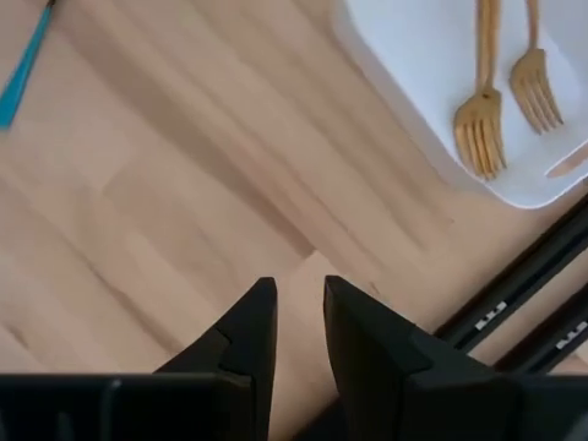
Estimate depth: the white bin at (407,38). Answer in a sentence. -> The z-distance from the camera to the white bin at (407,38) is 29.2 cm.
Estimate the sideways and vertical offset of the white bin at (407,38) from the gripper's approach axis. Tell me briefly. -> Shift 9.3 cm right and 8.0 cm up.
